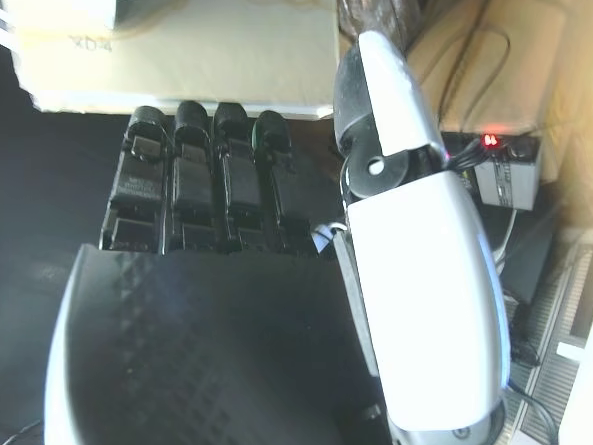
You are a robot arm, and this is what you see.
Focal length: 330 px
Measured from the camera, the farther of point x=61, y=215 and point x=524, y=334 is point x=524, y=334.
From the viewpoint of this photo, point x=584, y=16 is 553 millimetres away.
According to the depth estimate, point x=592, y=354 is 494 millimetres from the camera.
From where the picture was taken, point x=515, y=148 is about 520 millimetres away.
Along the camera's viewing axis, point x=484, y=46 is 588 millimetres out.
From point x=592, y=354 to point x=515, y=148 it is 356 millimetres.
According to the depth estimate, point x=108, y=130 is 623 millimetres from the camera.
